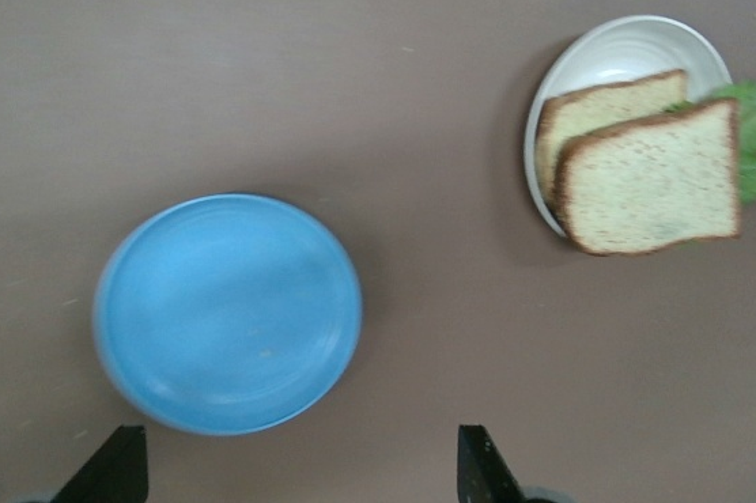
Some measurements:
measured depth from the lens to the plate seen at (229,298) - 42.2 cm
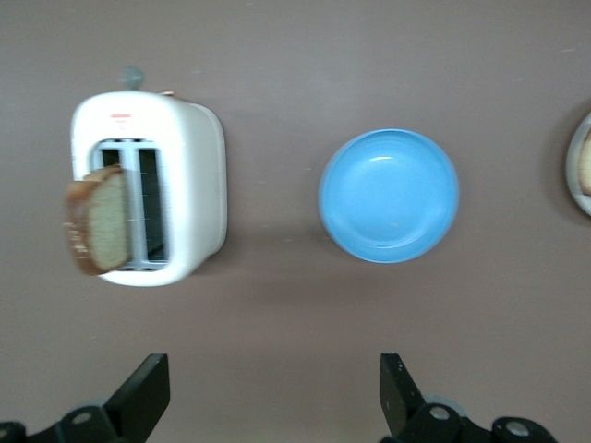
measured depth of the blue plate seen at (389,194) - 53.8 cm
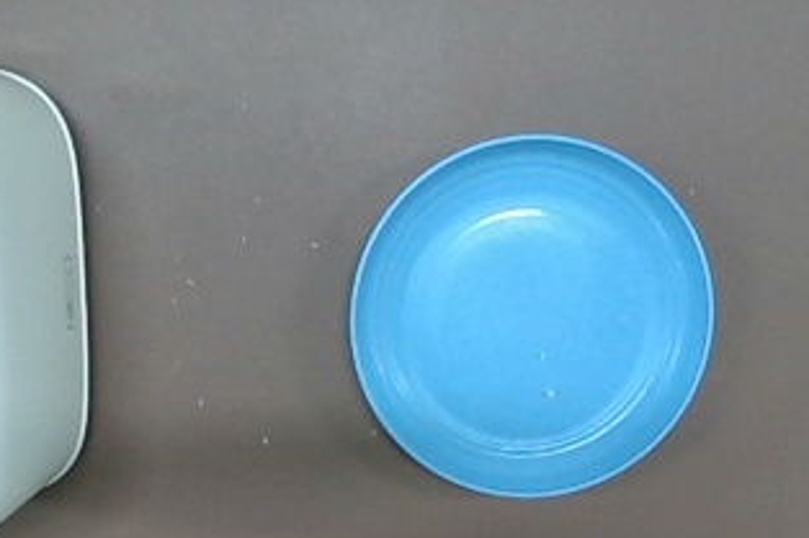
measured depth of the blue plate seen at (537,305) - 55.6 cm
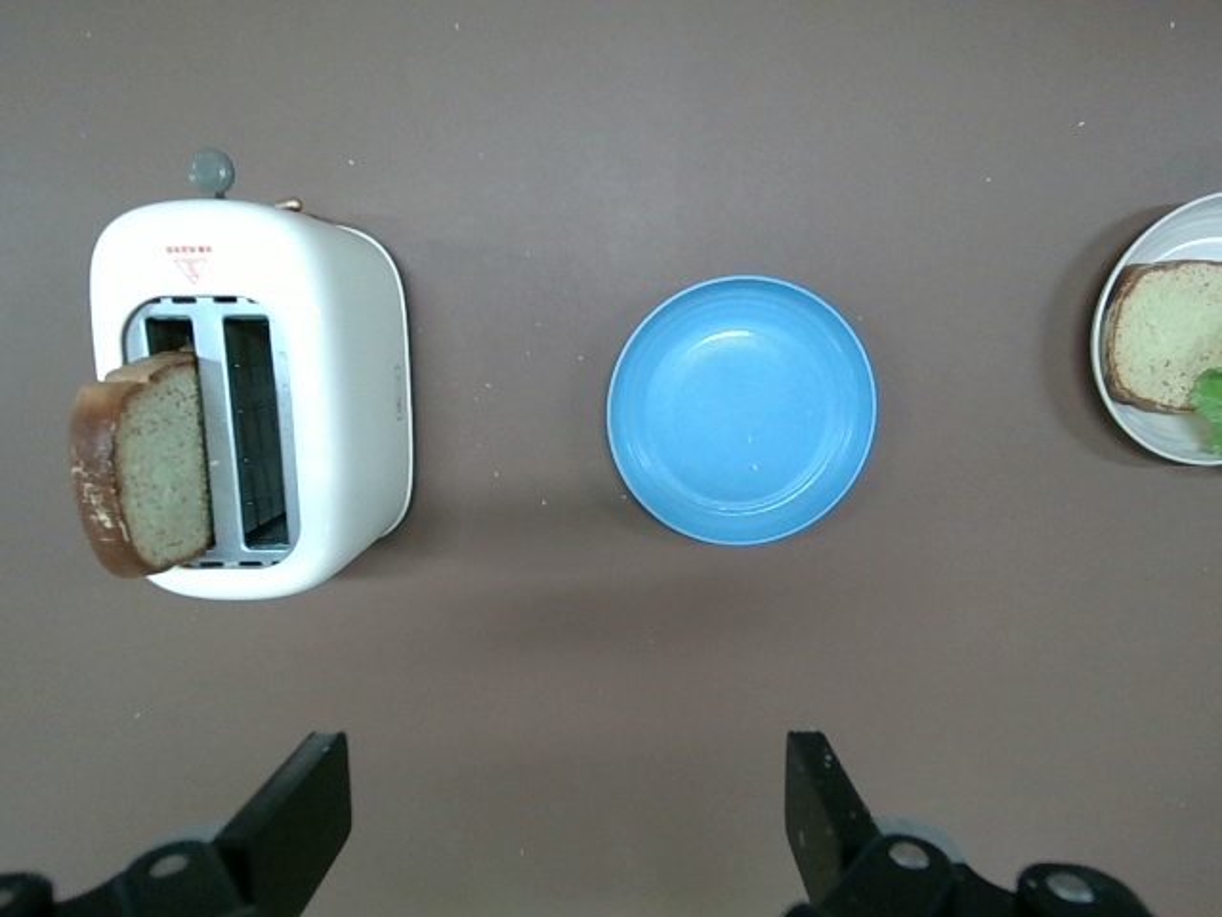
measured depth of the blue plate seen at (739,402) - 55.6 cm
